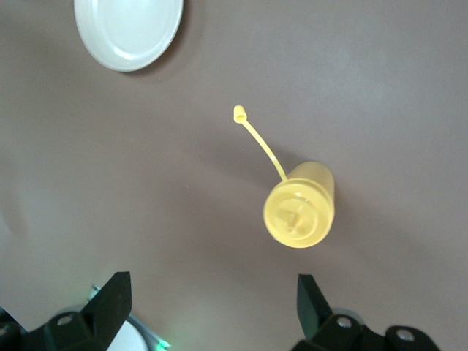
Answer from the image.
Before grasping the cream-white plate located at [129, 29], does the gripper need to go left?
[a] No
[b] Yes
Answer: [b] Yes
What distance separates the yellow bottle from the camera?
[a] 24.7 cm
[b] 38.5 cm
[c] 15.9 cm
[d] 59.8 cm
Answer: [a] 24.7 cm
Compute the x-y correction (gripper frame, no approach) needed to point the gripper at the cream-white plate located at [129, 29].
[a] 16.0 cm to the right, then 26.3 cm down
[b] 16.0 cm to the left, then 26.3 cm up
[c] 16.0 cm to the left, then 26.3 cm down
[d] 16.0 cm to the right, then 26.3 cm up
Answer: [b] 16.0 cm to the left, then 26.3 cm up
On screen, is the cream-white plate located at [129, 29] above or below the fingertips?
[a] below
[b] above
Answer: [b] above
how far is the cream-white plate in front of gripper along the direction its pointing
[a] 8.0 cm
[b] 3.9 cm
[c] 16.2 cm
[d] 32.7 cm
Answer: [d] 32.7 cm
